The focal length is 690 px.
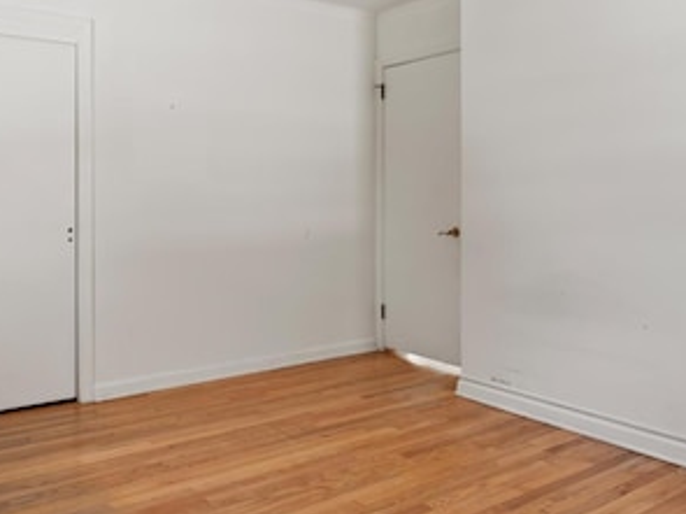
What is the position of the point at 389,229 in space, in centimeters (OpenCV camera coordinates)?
(34, -22, 510)

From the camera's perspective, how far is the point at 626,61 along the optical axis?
323 cm

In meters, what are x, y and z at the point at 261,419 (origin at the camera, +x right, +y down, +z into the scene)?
(-0.43, 0.83, 3.66)

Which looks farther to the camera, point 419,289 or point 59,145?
point 419,289

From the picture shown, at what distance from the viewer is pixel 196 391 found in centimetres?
417

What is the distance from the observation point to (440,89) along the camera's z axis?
4584 millimetres

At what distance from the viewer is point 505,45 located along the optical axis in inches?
147

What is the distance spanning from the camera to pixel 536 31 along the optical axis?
3.58 meters

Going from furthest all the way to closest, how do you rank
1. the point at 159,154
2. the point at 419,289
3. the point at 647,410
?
1. the point at 419,289
2. the point at 159,154
3. the point at 647,410

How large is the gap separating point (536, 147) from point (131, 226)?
7.64 ft

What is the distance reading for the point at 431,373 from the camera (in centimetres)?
462

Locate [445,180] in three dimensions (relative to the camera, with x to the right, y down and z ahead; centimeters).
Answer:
(68, -53, 462)

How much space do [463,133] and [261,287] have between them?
166cm

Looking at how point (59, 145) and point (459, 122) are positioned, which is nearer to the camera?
point (59, 145)

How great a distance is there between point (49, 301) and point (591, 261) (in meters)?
2.85

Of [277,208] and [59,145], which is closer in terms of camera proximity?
[59,145]

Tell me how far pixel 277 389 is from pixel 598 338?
185cm

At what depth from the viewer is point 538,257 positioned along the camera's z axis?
3.68 meters

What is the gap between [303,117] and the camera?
4724 millimetres

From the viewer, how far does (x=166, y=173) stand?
4.13m

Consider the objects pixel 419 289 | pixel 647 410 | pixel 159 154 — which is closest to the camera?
pixel 647 410

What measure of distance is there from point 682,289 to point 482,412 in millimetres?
1229

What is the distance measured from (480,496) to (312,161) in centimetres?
268
